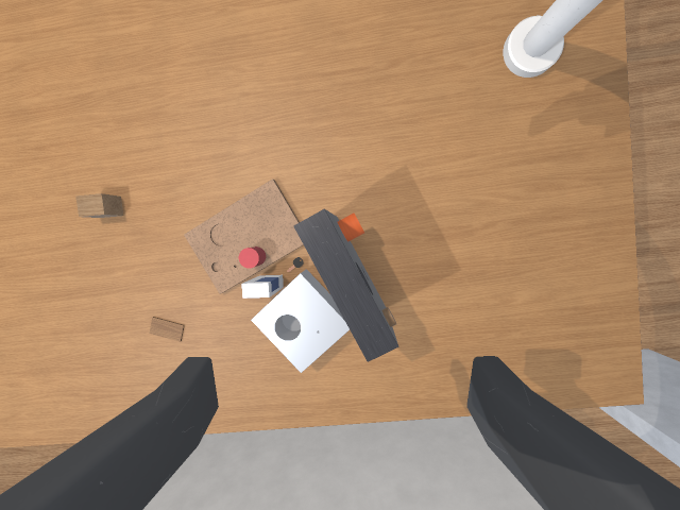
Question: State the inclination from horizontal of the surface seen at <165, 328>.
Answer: 0°.

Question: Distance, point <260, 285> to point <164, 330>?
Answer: 272 mm.

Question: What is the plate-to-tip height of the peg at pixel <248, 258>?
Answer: 39 mm.

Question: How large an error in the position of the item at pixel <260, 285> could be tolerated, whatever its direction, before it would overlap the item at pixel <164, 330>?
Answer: 177 mm.

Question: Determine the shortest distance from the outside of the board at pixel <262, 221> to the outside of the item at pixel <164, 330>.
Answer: 105 mm.

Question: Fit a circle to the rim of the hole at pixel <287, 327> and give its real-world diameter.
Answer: 47 mm.

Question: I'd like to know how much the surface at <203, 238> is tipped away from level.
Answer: 0°.

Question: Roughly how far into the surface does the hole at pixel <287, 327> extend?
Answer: 51 mm.

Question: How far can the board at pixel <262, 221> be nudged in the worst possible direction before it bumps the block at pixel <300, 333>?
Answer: 42 mm.

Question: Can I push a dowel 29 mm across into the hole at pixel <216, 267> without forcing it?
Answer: No.

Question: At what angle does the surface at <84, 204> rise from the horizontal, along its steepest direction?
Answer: 0°.

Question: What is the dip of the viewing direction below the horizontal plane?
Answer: 84°.

